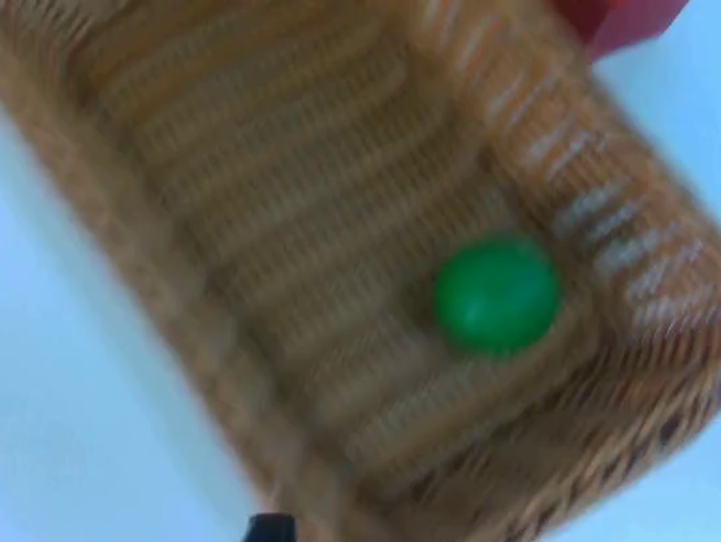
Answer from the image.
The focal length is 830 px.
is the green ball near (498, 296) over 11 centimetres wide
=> no
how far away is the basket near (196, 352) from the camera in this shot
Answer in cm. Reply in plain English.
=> Looking through the camera, the basket near (196, 352) is about 27.4 centimetres away.
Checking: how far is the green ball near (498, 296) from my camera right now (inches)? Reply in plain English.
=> The green ball near (498, 296) is at a depth of 12.9 inches.
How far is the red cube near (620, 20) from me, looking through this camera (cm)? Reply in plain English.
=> The z-distance from the camera to the red cube near (620, 20) is 34.3 centimetres.
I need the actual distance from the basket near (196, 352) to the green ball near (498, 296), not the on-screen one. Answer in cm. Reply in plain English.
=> The green ball near (498, 296) lies at a distance from the basket near (196, 352) of about 12.6 centimetres.
